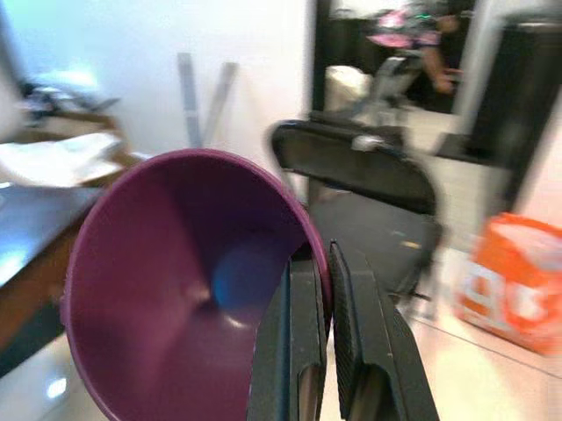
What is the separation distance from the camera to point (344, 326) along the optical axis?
0.076 meters

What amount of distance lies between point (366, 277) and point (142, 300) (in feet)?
0.288

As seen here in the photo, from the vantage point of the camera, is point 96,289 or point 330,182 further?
point 330,182

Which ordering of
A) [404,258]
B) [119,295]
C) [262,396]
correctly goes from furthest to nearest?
[404,258]
[119,295]
[262,396]

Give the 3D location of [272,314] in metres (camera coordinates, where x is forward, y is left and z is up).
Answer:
(0.076, 0.002, -0.023)

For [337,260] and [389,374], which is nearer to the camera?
[389,374]

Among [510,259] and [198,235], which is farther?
[510,259]

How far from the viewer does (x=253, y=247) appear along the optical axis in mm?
143

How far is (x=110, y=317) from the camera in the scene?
11.5 centimetres

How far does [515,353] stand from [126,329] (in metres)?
1.197

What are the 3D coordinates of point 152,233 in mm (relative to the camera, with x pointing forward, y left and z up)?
(129, 47, -10)

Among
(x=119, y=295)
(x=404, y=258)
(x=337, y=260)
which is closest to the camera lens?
(x=337, y=260)

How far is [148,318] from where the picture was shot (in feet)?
0.426

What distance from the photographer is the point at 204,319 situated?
0.476ft

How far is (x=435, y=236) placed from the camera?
846 mm

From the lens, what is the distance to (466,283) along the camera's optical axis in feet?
3.538

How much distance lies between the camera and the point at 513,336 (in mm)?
1027

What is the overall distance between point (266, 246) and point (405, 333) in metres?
0.075

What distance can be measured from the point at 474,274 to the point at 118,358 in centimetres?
114.1

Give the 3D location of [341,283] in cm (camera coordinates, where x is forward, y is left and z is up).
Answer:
(8.4, -1.4, -1.8)

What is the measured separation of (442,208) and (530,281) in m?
0.435

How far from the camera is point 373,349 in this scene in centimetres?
6.7

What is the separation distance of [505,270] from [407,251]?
33.6 centimetres
